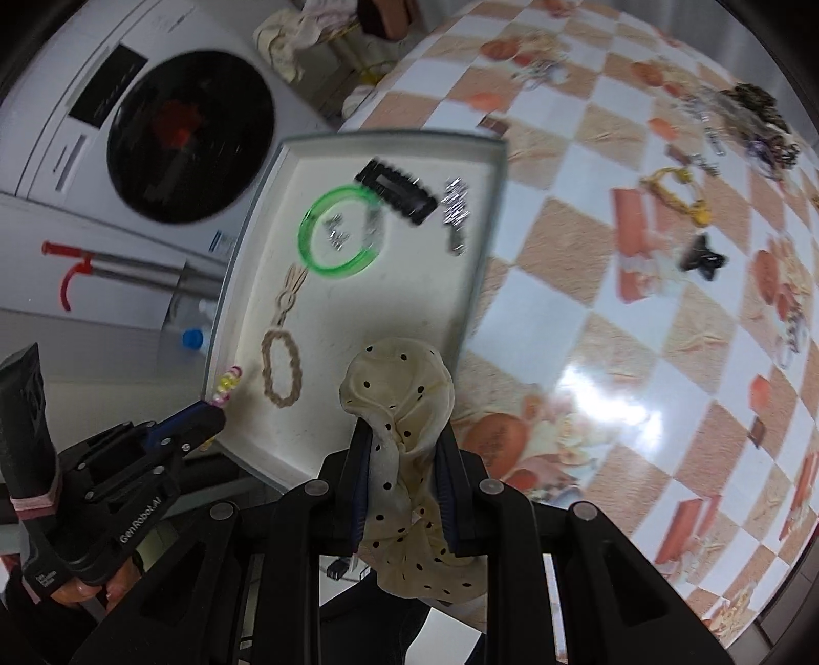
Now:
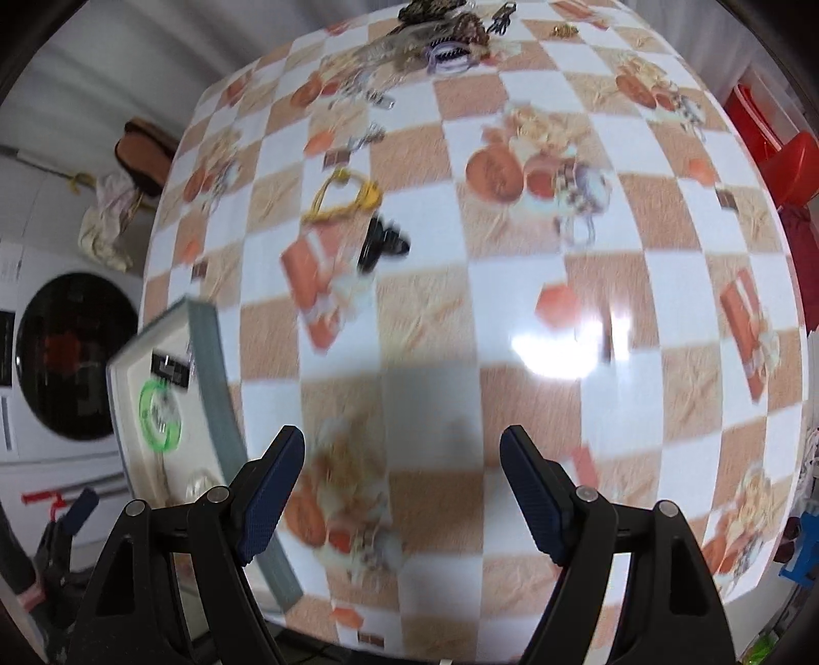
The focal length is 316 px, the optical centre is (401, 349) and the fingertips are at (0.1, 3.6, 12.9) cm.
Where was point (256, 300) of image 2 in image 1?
[570, 204]
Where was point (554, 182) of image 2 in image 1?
[787, 311]
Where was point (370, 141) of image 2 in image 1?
[705, 169]
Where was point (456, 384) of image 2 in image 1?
[696, 400]
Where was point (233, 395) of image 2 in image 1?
[491, 270]
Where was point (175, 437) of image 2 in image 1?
[360, 265]
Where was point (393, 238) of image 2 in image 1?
[716, 263]
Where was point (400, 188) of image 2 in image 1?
[719, 228]
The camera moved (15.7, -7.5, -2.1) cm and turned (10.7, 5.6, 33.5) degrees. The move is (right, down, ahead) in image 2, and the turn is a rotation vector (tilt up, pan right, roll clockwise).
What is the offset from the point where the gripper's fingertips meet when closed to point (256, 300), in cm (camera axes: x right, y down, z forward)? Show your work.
Same point in image 1: (570, 204)
Lens distortion: too large to triangulate
Depth by eye ~ 24.1 cm
Right of the camera ~ -12.0 cm
Down from the camera ~ -4.1 cm
From the fingertips = (right, down, depth) - fingertips = (-12.0, -4.1, 24.1) - (0.1, 3.6, 12.9) = (-12.1, -7.7, 11.2) cm
Between the fingers? no
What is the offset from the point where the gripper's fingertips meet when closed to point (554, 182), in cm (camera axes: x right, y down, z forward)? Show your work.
Same point in image 1: (787, 311)
Lens distortion: too large to triangulate
Depth by eye ~ 18.0 cm
Right of the camera ~ 10.8 cm
Down from the camera ~ -11.7 cm
From the fingertips = (right, down, depth) - fingertips = (10.8, -11.7, 18.0) - (0.1, 3.6, 12.9) = (10.7, -15.3, 5.1) cm
Between the fingers? no
